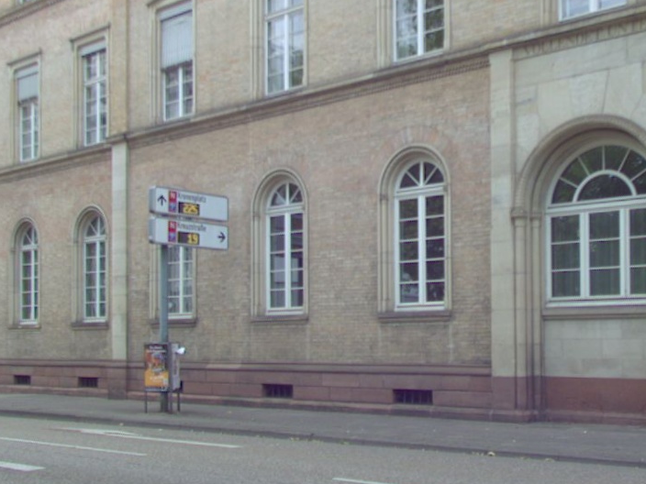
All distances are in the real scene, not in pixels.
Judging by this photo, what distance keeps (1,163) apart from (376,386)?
14631 mm

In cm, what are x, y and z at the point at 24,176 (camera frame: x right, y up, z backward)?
(-793, 167, -2479)

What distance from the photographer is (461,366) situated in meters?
14.8

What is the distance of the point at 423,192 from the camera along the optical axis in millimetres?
15886

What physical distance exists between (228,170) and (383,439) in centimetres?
792

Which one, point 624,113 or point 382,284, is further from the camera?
point 382,284

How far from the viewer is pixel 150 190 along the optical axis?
67.8 ft

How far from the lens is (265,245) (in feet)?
60.3

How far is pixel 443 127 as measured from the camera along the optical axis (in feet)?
50.7

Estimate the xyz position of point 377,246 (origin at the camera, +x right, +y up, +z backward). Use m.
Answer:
(0.97, -0.08, -16.22)

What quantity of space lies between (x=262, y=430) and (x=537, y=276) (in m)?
4.94

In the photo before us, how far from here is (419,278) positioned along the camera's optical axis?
1578 cm

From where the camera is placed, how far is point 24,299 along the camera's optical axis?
2527 cm

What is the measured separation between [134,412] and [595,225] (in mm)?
9766

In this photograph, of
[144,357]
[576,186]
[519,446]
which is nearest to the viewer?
[519,446]

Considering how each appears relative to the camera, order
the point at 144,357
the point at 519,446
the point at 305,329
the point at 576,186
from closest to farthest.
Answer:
the point at 519,446
the point at 576,186
the point at 305,329
the point at 144,357

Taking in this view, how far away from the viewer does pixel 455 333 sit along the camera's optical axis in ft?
49.2

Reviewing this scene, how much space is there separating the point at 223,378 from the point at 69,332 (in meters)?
6.30

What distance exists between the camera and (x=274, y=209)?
18300mm

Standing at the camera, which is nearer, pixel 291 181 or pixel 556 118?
pixel 556 118

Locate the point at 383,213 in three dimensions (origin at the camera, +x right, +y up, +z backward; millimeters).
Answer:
(1067, 491, -16222)

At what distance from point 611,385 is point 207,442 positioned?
6.06 m
